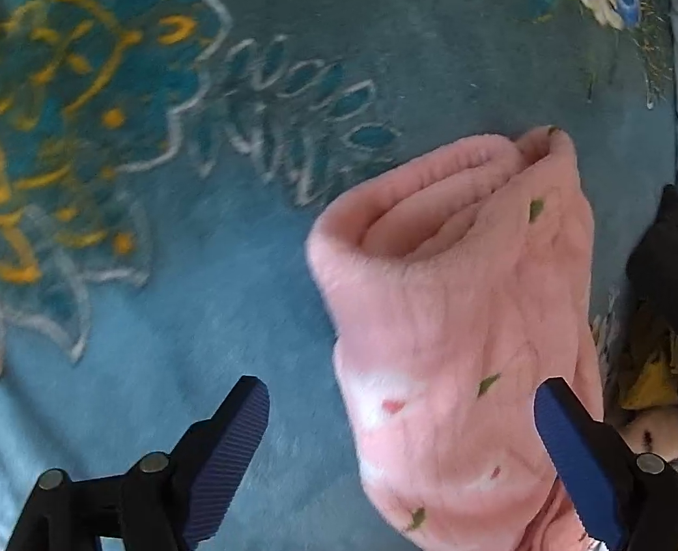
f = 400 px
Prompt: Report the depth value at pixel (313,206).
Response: 157mm

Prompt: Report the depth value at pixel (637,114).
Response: 295mm

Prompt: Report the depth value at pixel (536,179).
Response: 149mm

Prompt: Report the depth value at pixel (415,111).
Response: 170mm

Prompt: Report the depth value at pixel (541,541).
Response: 276mm

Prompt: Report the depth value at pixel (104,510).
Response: 63mm

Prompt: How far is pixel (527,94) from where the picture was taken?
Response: 206mm

